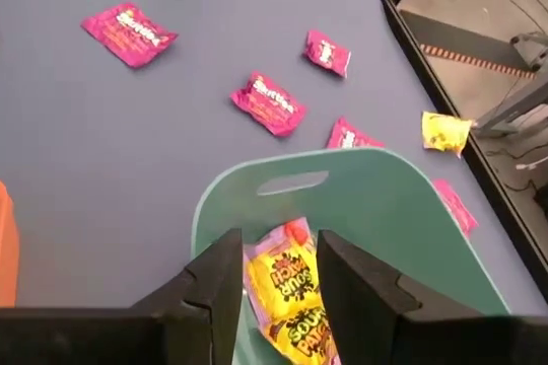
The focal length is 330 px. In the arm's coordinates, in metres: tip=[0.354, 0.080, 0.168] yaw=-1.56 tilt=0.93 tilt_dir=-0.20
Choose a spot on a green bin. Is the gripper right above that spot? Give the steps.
Green bin: at (374, 202)
Where the gripper would land: (204, 319)
Gap right in the picture ≈ 0.124 m
Gap up in the picture ≈ 0.086 m
Picture right, in the arm's axes = (cos(yaw), sin(yaw)) = (cos(-1.56), sin(-1.56)) = (0.011, -1.000)
Picture up, in the arm's axes = (-sin(yaw), cos(yaw)) = (1.000, 0.011)
Move = gap right · picture right + gap up · picture up = 0.124 · (0.011, -1.000) + 0.086 · (1.000, 0.011) = (0.087, -0.123) m
New position = tip + move = (0.354, 0.080) + (0.087, -0.123) = (0.441, -0.043) m
Distance to move = √(0.087² + (-0.123)²) = 0.151 m
Lined up (within 0.02 m)? 0.151 ≥ 0.02, so no
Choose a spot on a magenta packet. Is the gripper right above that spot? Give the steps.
Magenta packet: at (327, 54)
Where the gripper would land: (204, 319)
Gap right in the picture ≈ 0.149 m
Gap up in the picture ≈ 0.367 m
Picture right, in the arm's axes = (cos(yaw), sin(yaw)) = (cos(-1.56), sin(-1.56)) = (0.011, -1.000)
Picture up, in the arm's axes = (-sin(yaw), cos(yaw)) = (1.000, 0.011)
Move = gap right · picture right + gap up · picture up = 0.149 · (0.011, -1.000) + 0.367 · (1.000, 0.011) = (0.369, -0.145) m
New position = tip + move = (0.354, 0.080) + (0.369, -0.145) = (0.723, -0.065) m
Distance to move = √(0.369² + (-0.145)²) = 0.396 m
Lined up (within 0.02 m)? 0.396 ≥ 0.02, so no
